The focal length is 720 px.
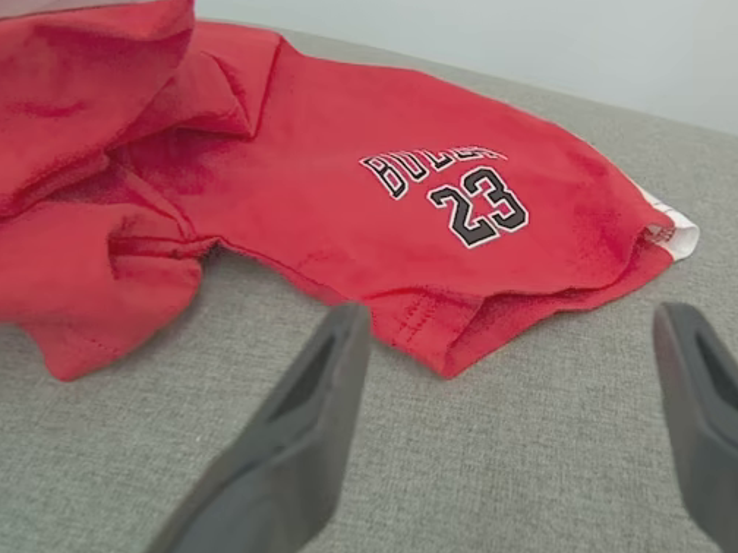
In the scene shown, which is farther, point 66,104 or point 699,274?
point 699,274

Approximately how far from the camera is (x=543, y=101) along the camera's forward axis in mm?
434

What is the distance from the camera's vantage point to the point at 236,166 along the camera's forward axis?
0.286m

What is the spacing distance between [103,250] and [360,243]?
80 mm

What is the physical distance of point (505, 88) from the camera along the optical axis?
0.449 meters

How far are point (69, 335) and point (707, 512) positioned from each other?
7.35 inches

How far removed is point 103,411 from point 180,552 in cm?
15.9

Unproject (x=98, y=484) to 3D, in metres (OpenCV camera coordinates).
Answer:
(-0.070, 0.055, 0.205)

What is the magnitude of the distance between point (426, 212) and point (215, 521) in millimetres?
205

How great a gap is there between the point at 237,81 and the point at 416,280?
0.131 metres

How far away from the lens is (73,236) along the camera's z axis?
0.700 feet

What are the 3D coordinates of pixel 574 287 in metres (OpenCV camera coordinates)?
(0.074, 0.004, 0.252)

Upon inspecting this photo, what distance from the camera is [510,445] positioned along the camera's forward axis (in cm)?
21.4

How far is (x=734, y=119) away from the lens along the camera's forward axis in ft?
1.952

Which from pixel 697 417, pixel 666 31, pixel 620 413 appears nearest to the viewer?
pixel 697 417

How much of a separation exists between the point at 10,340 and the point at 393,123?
0.166 metres

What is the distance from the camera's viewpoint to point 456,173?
28.8 centimetres

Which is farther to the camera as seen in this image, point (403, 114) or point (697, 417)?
point (403, 114)

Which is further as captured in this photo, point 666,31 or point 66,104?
point 666,31

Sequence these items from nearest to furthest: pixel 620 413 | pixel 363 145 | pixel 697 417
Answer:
pixel 697 417 → pixel 620 413 → pixel 363 145

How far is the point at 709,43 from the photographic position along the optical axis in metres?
0.563

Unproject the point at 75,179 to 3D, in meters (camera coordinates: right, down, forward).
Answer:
(-0.091, -0.031, 0.244)

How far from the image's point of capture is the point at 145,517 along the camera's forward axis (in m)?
0.198
